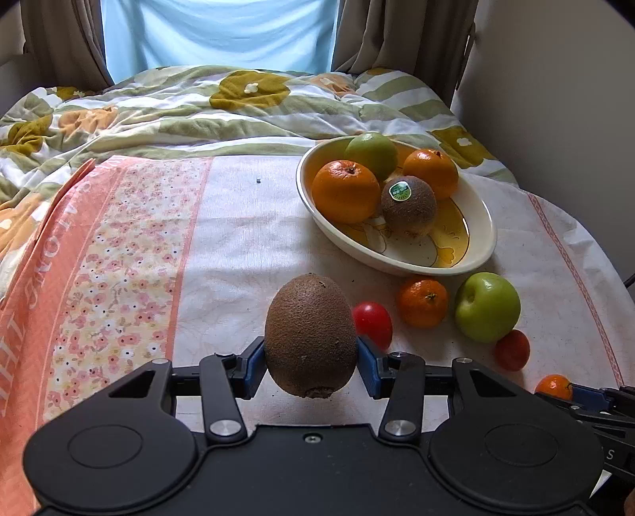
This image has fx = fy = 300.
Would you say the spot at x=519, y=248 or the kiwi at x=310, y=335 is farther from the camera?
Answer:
The spot at x=519, y=248
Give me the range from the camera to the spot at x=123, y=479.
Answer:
Around 0.038m
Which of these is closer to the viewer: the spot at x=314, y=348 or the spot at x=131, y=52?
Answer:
The spot at x=314, y=348
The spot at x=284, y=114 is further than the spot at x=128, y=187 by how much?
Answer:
Around 0.464m
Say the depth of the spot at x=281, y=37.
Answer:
Around 1.084m
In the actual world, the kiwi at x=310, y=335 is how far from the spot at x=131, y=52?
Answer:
Around 1.700m
